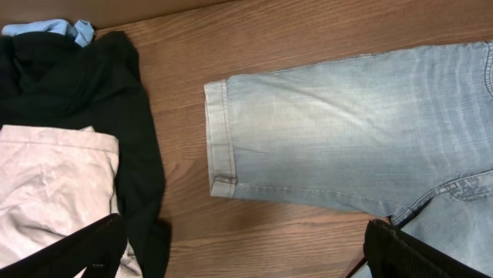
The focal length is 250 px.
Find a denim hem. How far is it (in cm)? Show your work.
Location: (221, 171)
Edges: (216, 82), (223, 196)
Size in the image = sqrt((223 - 216)^2 + (196 - 82)^2) = 114 px
Real size: about 18.8 cm
Distance from the camera = focal length * real size / size in the image = 250 * 18.8 / 114 = 41.2 cm
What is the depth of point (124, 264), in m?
0.36
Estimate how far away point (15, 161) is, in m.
0.38
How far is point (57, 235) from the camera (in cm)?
35.2
